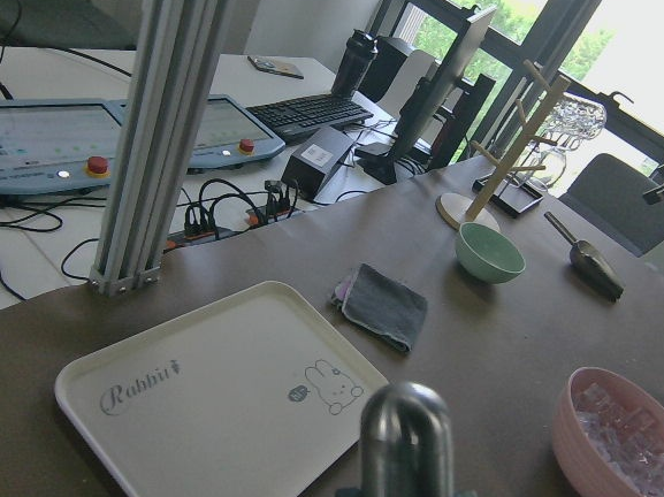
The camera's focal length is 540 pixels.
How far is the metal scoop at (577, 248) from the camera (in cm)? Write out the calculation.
Real size ≈ 23.3 cm
Edge pixels: (549, 212), (616, 298)
Apparent size = √((616 − 549)² + (298 − 212)²) = 109 px
Depth = focal length × real size ÷ apparent size = 540 × 23.3 ÷ 109 = 115.4 cm
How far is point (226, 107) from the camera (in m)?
1.190
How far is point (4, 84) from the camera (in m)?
0.940
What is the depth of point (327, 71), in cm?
178.5
